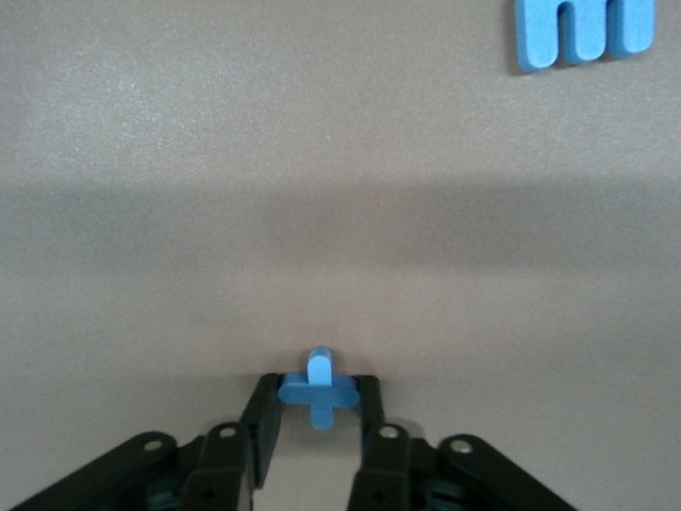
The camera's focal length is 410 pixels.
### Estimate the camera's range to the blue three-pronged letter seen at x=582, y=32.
120 mm.

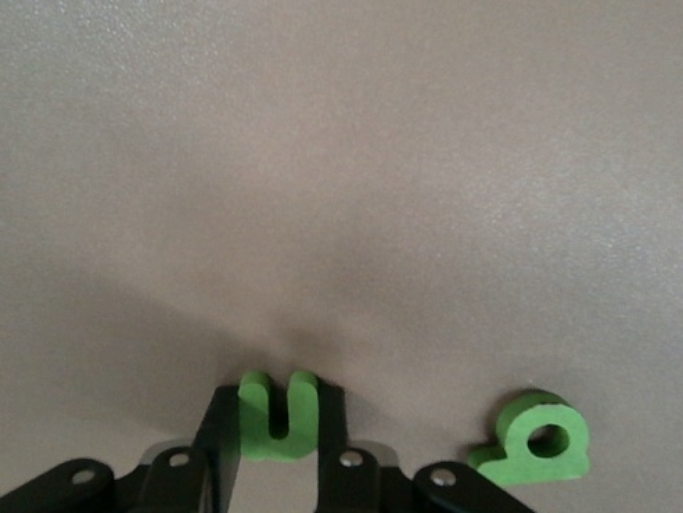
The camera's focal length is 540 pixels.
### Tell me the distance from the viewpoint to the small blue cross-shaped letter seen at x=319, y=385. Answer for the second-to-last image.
147 mm.

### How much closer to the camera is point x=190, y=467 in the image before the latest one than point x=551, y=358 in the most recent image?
50 mm.

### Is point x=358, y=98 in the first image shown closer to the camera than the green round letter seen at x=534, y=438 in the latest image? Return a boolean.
True

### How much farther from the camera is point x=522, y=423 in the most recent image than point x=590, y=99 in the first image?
25 mm.

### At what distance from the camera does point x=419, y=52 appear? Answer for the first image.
128 mm.

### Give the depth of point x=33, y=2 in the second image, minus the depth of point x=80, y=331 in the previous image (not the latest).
-22 mm.

